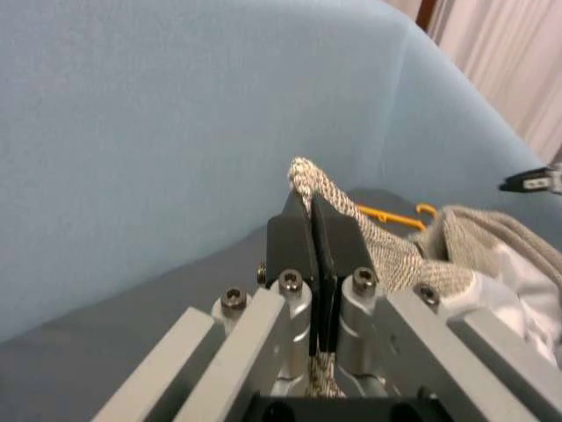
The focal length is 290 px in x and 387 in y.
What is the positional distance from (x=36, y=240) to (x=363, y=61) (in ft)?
2.215

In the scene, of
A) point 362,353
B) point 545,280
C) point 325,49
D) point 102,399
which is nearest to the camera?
point 362,353

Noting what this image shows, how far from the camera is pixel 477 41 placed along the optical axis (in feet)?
3.391

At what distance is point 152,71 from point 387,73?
1.988ft

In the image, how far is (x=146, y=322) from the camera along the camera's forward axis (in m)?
0.400

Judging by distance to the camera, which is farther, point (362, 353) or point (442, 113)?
point (442, 113)

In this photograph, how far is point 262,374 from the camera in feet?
0.232

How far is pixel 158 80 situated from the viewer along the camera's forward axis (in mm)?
398

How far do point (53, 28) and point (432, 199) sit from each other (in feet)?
2.645

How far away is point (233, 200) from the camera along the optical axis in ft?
1.766

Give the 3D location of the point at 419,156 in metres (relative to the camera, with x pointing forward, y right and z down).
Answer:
(0.766, 0.379, -0.114)

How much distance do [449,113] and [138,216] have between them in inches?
28.01

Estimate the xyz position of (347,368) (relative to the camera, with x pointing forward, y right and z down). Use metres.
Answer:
(0.099, 0.024, 0.041)

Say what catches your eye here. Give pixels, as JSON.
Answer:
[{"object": "grey knit garment", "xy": [386, 254]}]

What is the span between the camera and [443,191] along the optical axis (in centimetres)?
73.9

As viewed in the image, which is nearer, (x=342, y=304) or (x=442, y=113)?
(x=342, y=304)

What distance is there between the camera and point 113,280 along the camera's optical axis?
0.427 metres

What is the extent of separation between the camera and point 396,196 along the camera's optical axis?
0.801 m
